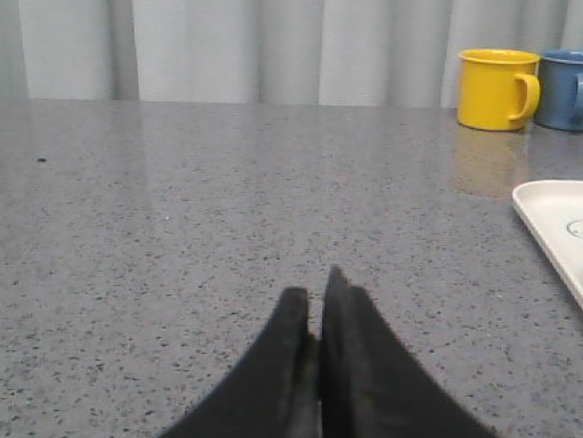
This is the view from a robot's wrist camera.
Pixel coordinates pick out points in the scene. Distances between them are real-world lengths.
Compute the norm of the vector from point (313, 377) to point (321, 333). about 0.021 meters
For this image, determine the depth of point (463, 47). about 0.693 meters
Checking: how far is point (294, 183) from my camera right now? about 0.488 meters
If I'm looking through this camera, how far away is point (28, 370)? about 0.277 meters
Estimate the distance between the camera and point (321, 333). about 0.119 meters
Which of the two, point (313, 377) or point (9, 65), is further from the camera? point (9, 65)
